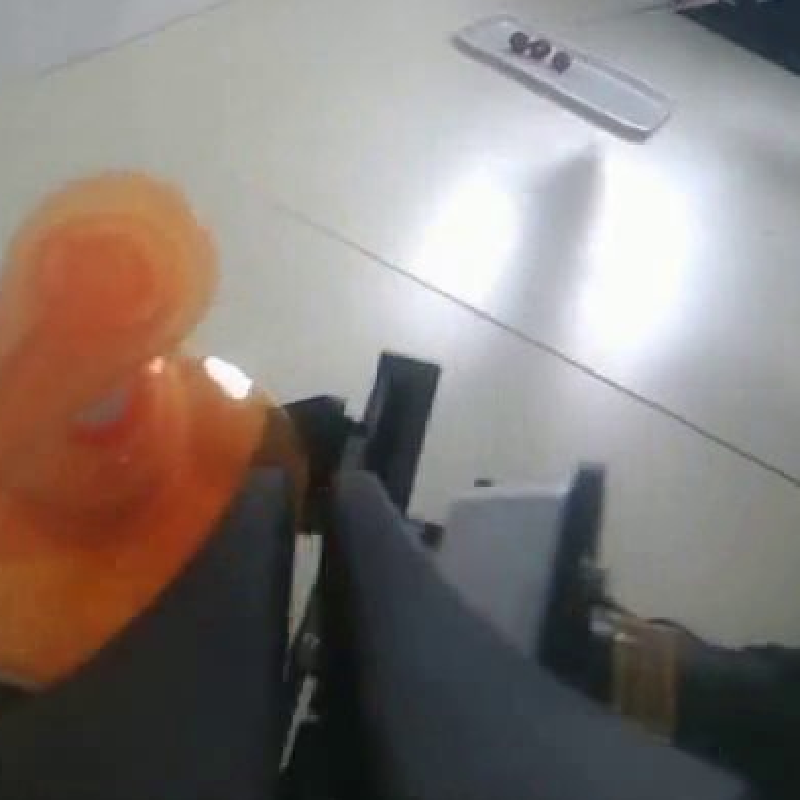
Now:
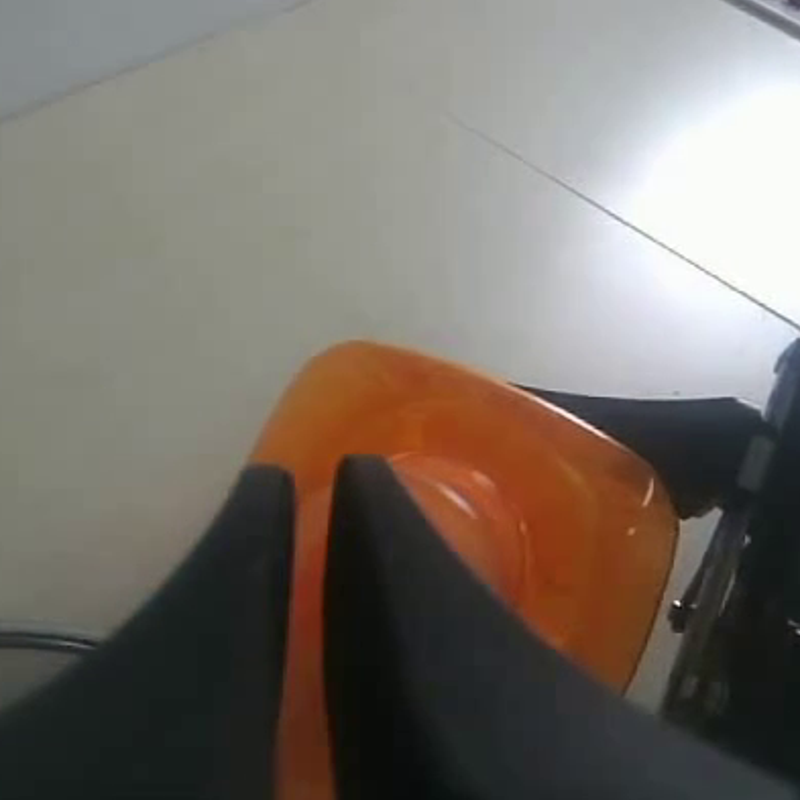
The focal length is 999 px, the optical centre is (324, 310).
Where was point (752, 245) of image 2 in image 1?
[507, 290]
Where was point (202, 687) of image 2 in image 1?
on the gripper
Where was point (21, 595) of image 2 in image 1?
out of view
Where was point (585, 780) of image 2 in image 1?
on the gripper
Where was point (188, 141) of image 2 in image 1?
out of view
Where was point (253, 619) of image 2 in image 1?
on the gripper
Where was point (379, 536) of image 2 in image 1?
on the gripper
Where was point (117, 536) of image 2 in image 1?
out of view
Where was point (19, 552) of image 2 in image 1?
out of view
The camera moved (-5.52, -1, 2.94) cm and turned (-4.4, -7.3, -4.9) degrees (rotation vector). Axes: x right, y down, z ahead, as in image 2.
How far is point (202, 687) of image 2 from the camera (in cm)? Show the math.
Same point in image 1: it moves with the camera, so can't triangulate
Depth by eye ≈ 6.9 cm
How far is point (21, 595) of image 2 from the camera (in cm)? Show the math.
Same point in image 1: out of view, so can't triangulate
Depth by eye ≈ 32.8 cm
